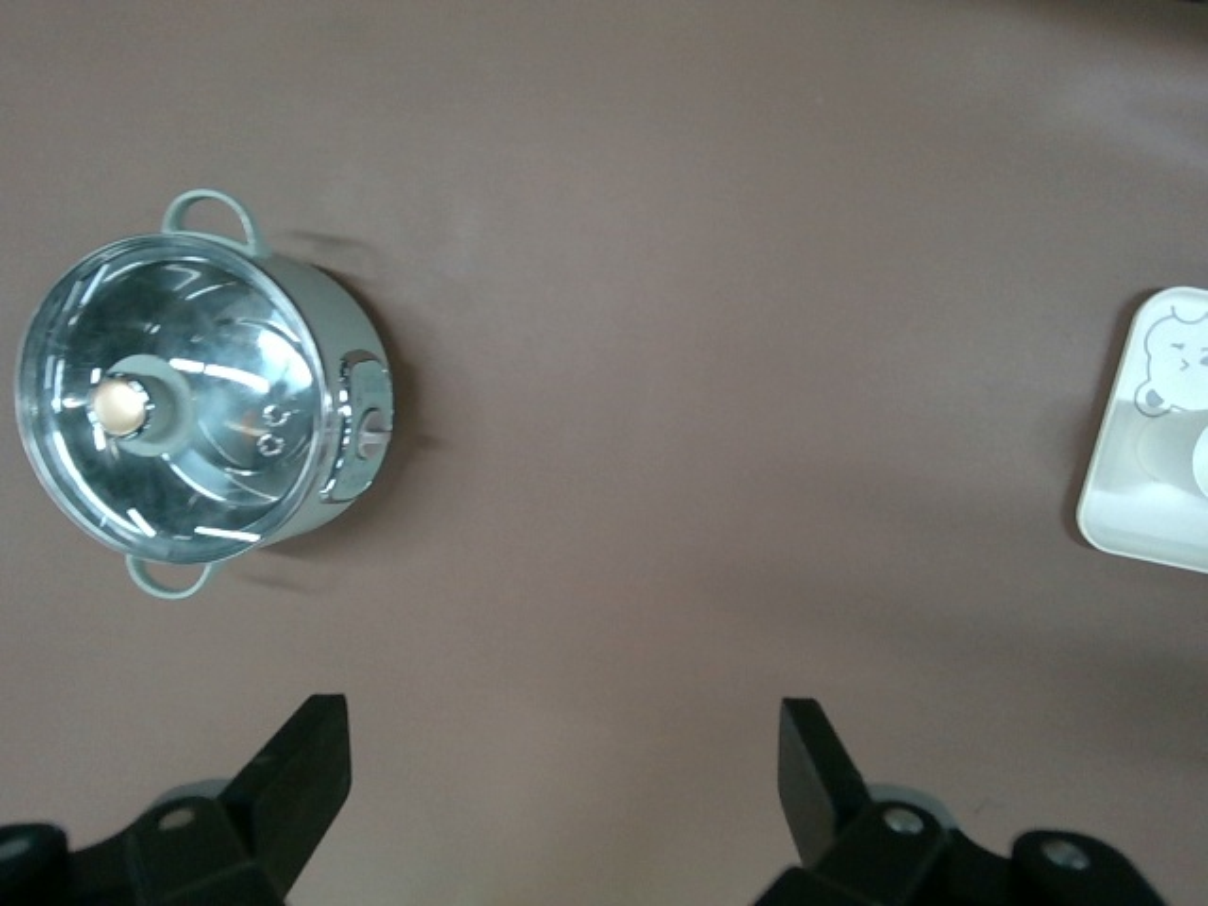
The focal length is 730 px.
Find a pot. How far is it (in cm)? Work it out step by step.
Pixel: (261, 387)
Edge pixels: (47, 491), (349, 297)
Size in the image = sqrt((349 - 47)^2 + (491 - 297)^2) = 359 px
True size: about 26.9 cm
Depth = focal length * true size / size in the image = 730 * 26.9 / 359 = 54.7 cm
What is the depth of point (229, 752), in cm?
70.8
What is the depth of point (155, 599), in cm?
69.7
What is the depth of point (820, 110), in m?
0.595
